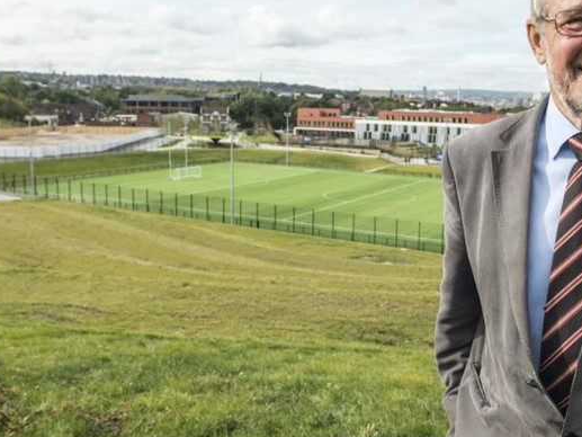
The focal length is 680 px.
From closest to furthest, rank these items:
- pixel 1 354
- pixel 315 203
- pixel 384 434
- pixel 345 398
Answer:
pixel 384 434, pixel 345 398, pixel 1 354, pixel 315 203

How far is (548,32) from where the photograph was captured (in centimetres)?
222

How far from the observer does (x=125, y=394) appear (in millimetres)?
6165

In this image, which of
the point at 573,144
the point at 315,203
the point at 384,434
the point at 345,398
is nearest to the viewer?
the point at 573,144

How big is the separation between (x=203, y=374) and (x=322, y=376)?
1.24 meters

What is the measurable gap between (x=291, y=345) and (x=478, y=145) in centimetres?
843

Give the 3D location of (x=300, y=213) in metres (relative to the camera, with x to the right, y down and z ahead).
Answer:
(0.66, -0.34, 48.53)

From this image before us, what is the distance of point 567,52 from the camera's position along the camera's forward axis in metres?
2.14

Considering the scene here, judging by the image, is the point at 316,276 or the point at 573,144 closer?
the point at 573,144

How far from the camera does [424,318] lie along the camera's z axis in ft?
50.0

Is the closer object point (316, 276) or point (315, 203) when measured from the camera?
point (316, 276)

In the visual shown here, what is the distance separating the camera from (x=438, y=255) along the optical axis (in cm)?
3436

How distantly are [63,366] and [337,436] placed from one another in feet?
12.4

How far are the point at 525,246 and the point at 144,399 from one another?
4.44 meters

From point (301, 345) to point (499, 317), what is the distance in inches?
336

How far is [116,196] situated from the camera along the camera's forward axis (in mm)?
55533

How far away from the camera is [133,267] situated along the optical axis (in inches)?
964

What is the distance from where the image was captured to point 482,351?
2.62 metres

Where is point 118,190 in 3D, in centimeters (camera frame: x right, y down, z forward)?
(-1395, -220, 5714)

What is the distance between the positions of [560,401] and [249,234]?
3450 centimetres

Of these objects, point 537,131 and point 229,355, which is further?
point 229,355

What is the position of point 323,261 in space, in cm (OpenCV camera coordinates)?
(145, 192, 3017)

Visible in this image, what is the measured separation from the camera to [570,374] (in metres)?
2.14
